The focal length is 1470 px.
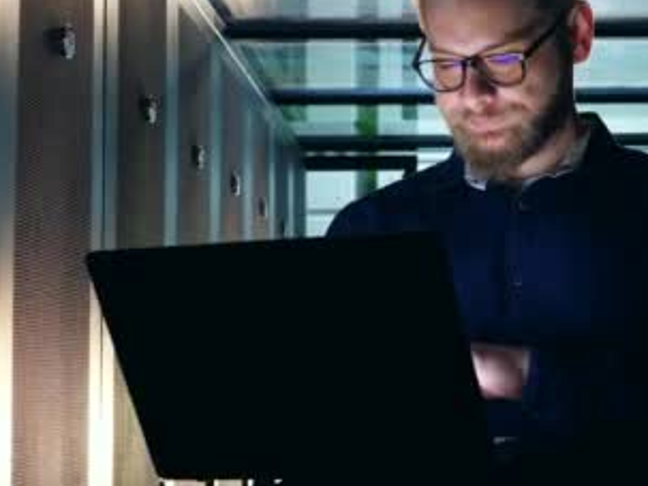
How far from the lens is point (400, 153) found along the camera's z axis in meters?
10.5

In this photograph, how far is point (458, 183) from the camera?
2041 mm

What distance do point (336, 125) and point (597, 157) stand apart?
7778mm

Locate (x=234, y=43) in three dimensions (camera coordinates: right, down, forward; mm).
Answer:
(-423, -940, 6971)

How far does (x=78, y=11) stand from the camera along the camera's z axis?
4.02m

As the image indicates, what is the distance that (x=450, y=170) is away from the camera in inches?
81.4

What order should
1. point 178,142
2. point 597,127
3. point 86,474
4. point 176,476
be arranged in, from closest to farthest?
point 176,476 → point 597,127 → point 86,474 → point 178,142

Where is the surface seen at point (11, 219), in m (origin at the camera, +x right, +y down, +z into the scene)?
(-0.70, -0.05, 3.40)

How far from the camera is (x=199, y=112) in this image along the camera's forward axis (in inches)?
250

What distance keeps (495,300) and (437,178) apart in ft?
0.71

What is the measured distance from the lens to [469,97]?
1.91m

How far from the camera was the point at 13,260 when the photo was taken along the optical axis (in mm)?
3423

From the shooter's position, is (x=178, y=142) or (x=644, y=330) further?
(x=178, y=142)

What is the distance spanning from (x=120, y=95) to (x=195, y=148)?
1.65 metres

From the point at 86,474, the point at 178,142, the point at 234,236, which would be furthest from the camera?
the point at 234,236

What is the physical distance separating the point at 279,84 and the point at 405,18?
1.99 metres

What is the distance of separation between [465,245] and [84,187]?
228 centimetres

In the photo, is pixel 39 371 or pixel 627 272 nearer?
pixel 627 272

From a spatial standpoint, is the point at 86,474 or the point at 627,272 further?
the point at 86,474

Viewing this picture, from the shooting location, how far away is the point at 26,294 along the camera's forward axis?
139 inches

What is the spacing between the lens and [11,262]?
3.40 meters

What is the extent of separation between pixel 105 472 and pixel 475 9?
2.81 metres

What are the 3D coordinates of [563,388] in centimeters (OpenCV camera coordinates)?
(28, 17, 172)
